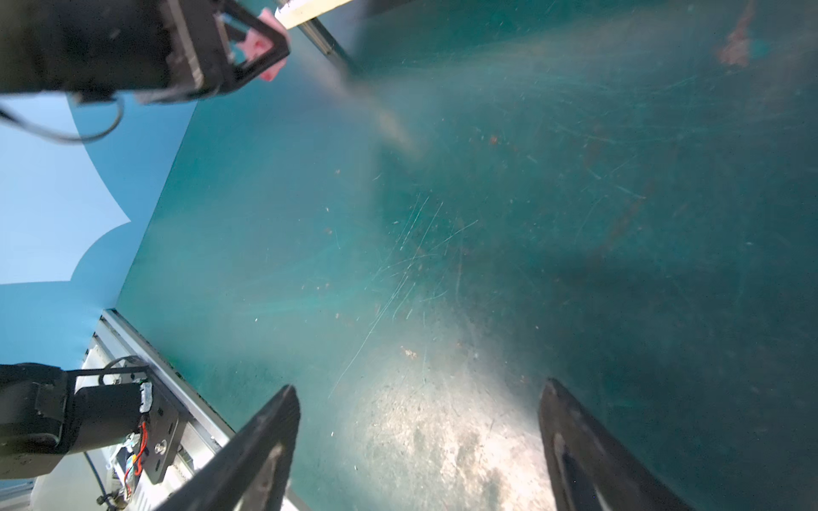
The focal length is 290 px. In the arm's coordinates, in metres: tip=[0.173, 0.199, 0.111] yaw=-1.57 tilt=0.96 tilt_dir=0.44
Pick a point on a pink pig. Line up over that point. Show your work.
Pink pig: pixel (257, 43)
Where the gripper would land: (492, 377)
Offset right in the picture ≈ -0.138 m
Offset up in the picture ≈ 0.234 m
Picture right, in the arm's axes = (cos(yaw), sin(yaw)) = (cos(-1.57), sin(-1.57)) = (0.001, -1.000)
Picture up, in the arm's axes = (-sin(yaw), cos(yaw)) = (1.000, 0.001)
Move = offset right × picture right + offset up × picture up = -0.138 × (0.001, -1.000) + 0.234 × (1.000, 0.001) = (0.234, 0.138) m
Goal = tip + move = (0.173, 0.199) + (0.234, 0.138) = (0.407, 0.337) m
Distance to move = √(0.234² + 0.138²) = 0.272 m
Lined up before the move (within 0.02 m)? 0.272 ≥ 0.02, so no
